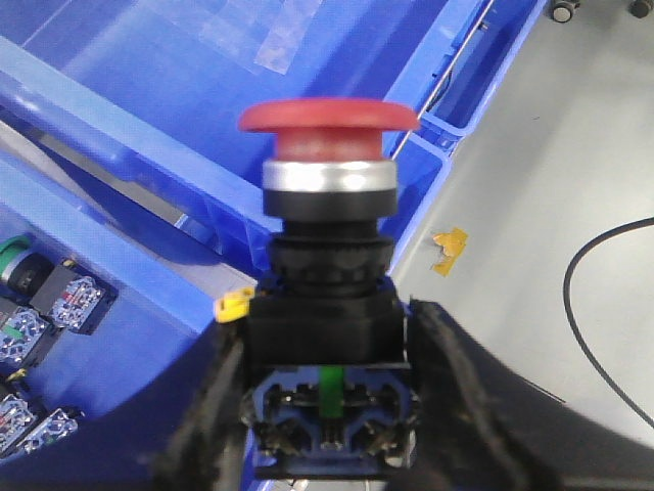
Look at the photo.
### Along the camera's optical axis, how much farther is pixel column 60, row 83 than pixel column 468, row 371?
about 153 millimetres

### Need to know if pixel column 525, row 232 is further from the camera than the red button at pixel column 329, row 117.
yes

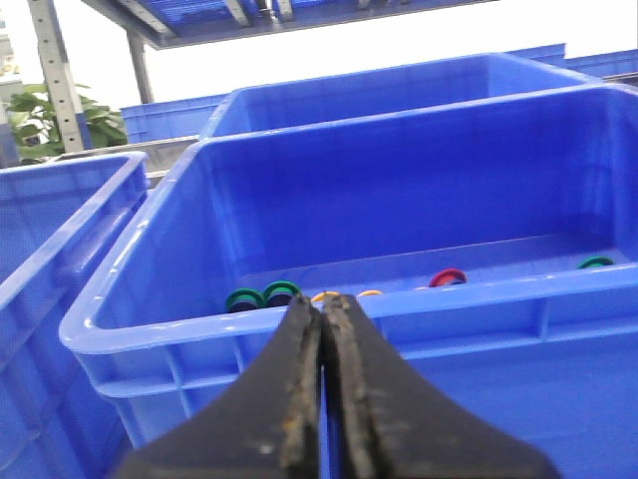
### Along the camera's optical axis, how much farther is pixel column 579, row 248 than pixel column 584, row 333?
about 302 millimetres

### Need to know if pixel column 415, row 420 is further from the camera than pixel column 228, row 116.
no

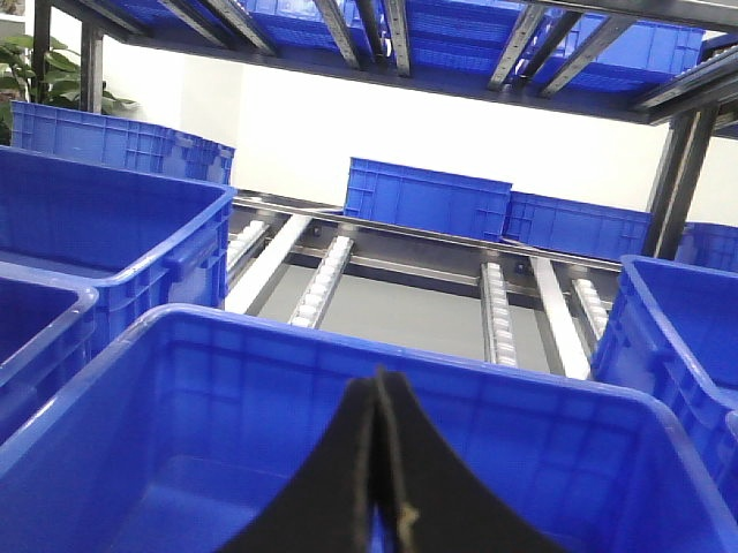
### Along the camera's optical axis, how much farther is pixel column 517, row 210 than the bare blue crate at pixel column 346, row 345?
about 1395 millimetres

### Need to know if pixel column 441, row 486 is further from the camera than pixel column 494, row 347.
no

